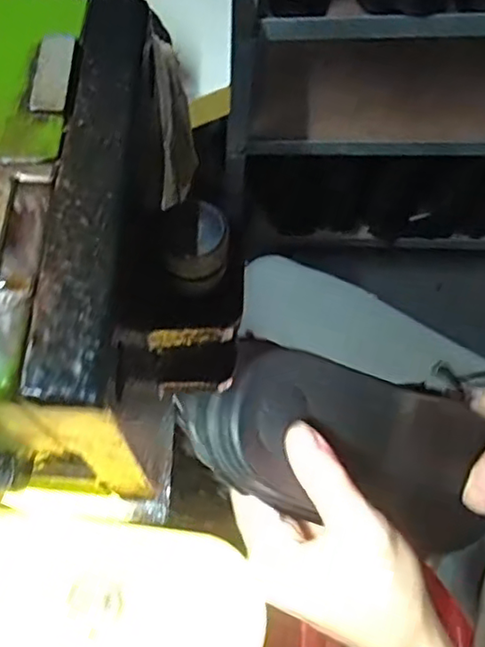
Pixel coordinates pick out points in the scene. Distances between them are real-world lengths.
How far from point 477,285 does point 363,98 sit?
62.1 cm

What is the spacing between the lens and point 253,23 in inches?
29.34

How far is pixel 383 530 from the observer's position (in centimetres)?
29.3

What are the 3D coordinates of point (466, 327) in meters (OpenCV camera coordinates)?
(0.492, 0.003, 1.464)

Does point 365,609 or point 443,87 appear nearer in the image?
point 365,609

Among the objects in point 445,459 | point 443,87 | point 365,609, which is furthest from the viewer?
point 443,87

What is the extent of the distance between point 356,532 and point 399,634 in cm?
4.7

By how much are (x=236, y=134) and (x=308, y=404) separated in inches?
27.25

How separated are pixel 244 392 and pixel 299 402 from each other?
39mm

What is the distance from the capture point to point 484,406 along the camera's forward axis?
1.433 feet

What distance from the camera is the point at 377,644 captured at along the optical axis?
29.8 centimetres

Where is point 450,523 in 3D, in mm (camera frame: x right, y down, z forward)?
(131, 128, 428)

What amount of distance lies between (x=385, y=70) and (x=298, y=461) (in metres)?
0.764

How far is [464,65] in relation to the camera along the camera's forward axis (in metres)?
0.899

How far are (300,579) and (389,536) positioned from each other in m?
0.045

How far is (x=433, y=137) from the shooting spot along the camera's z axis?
1.025m

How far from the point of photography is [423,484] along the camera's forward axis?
1.397ft

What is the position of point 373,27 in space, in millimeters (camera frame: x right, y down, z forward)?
(151, -352, 736)

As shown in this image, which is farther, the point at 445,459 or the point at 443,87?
the point at 443,87

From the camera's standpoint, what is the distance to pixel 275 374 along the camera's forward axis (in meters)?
0.294

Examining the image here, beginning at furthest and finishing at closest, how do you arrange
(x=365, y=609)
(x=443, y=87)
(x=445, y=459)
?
(x=443, y=87)
(x=445, y=459)
(x=365, y=609)

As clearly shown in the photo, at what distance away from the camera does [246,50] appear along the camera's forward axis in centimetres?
78.7
